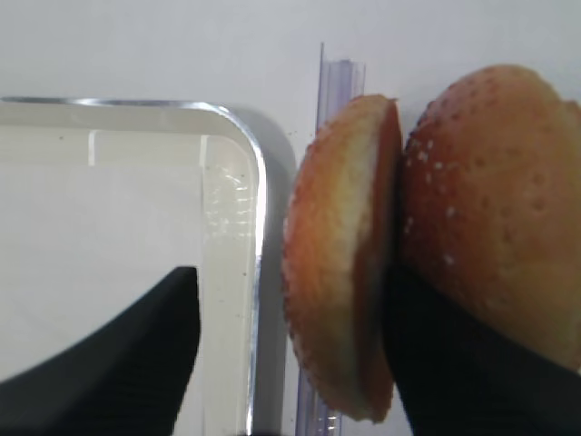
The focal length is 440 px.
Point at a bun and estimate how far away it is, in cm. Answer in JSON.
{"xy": [338, 224], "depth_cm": 9.3}
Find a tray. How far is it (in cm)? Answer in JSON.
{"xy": [122, 193], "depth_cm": 20.8}
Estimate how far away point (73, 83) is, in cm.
21.2
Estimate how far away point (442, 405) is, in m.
0.082
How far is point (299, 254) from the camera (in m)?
0.100
